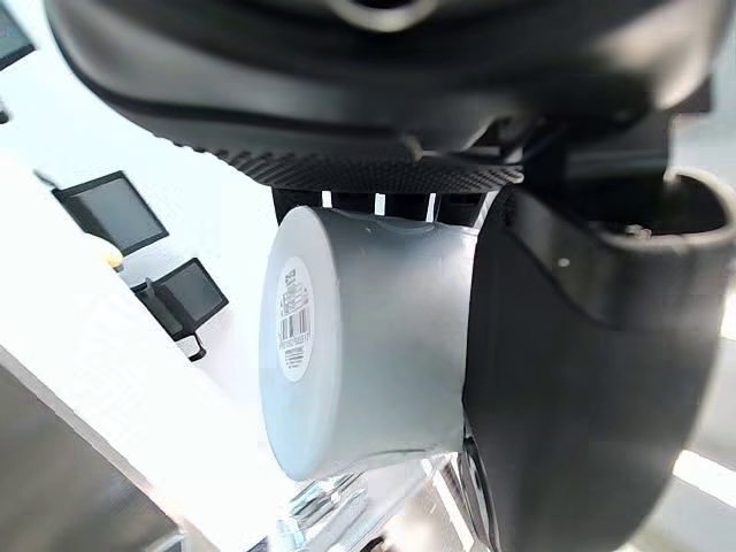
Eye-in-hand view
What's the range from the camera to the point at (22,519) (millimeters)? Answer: 244 millimeters
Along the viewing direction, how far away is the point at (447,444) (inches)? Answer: 2.9 inches
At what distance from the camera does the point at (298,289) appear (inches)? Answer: 3.1 inches
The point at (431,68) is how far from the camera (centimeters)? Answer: 4.0 centimeters
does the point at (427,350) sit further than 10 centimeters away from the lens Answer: no
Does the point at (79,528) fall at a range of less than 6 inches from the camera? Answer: no
